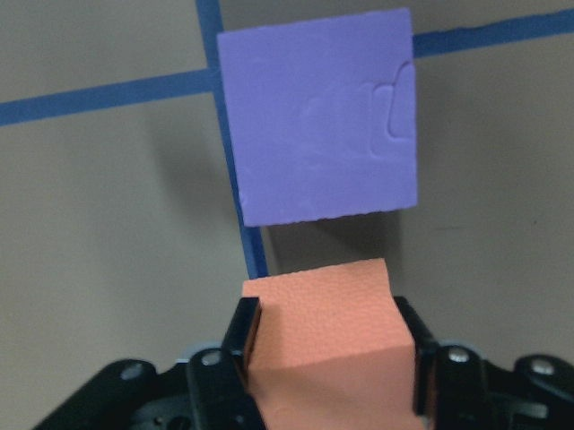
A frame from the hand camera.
Tell me the distance between the camera and the surface at (514, 176). Report lengths in millimeters. Answer: 200 millimetres
What's the depth to the surface at (520, 22)? Report lengths in millimeters. Answer: 182 millimetres
The surface at (174, 73) closer than the surface at (381, 296)? Answer: No
what depth is the surface at (536, 304) at
Report lengths in millimeters. Answer: 218 millimetres
Next, the distance between the surface at (446, 244) and the surface at (514, 176). Report lengths in millimeters. Answer: 45 millimetres
The surface at (446, 244) is less than 150 millimetres from camera, true? Answer: No
Checking: how far is the surface at (65, 239) from my camera right now? Report lengths in millimeters. Answer: 206 millimetres
Between the surface at (520, 22) and the surface at (381, 296), how far is it? Report lengths in millimeters. Answer: 135 millimetres
